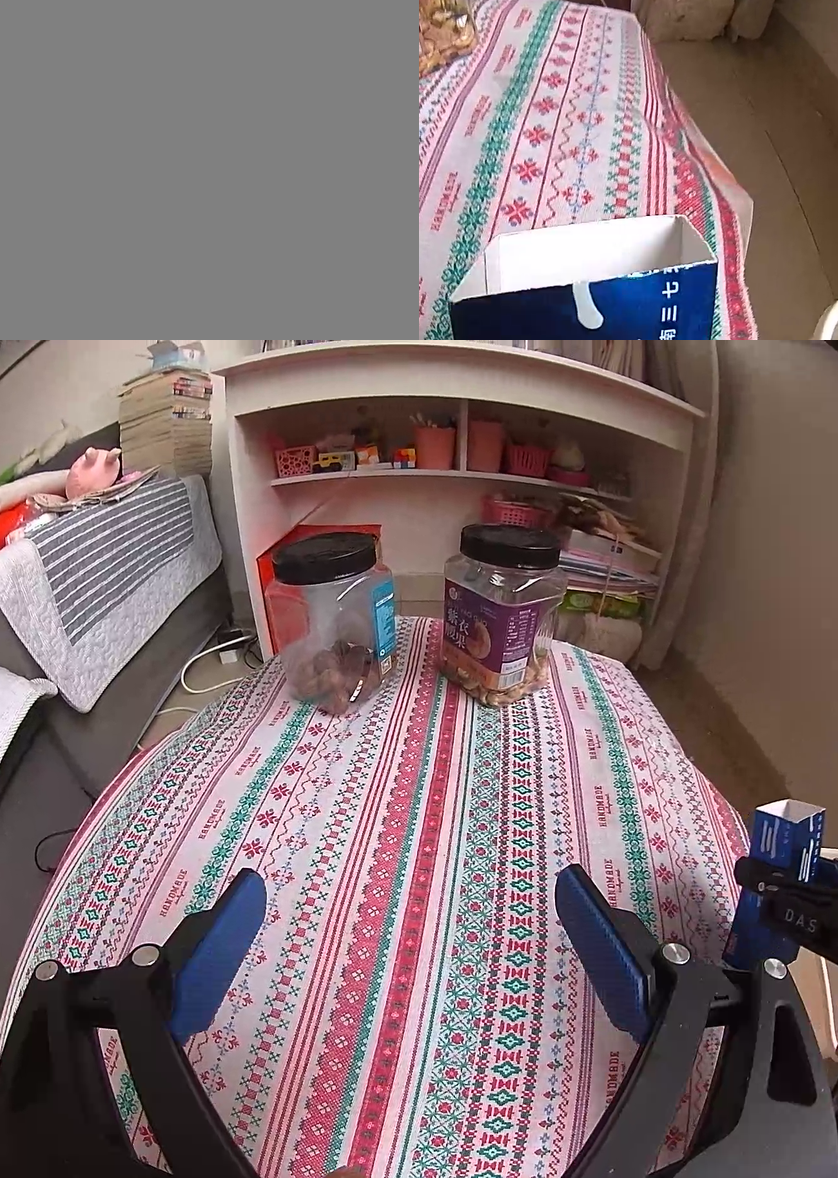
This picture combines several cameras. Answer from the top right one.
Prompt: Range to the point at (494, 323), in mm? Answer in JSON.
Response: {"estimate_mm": 70}

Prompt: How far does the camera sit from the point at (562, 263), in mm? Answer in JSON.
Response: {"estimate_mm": 109}

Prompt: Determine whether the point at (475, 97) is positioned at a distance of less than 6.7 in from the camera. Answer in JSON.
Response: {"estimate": false}

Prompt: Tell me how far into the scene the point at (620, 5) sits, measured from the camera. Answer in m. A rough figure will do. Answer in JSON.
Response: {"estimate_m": 0.87}

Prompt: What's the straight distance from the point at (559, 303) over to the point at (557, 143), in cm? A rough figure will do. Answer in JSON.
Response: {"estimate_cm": 18}

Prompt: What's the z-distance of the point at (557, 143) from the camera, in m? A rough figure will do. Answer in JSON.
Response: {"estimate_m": 0.24}

